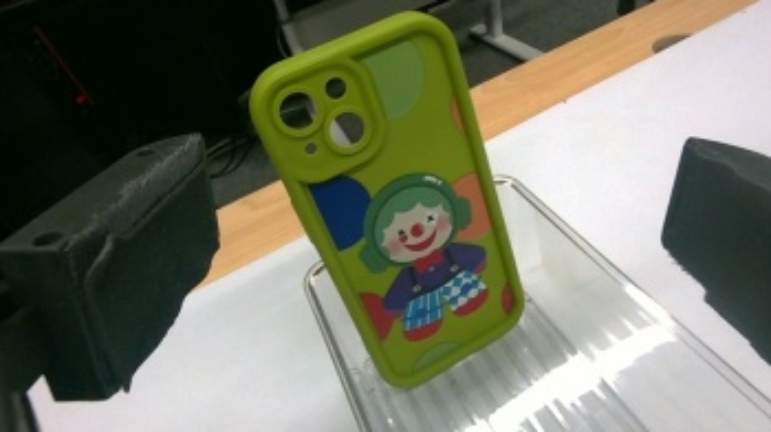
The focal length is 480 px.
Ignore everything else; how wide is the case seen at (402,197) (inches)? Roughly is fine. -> About 3 in across.
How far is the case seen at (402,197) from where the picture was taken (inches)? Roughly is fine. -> Roughly 7 in.
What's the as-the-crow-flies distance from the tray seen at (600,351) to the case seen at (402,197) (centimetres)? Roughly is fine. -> About 12 cm apart.
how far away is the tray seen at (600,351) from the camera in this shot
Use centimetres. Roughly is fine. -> 22 cm, roughly.
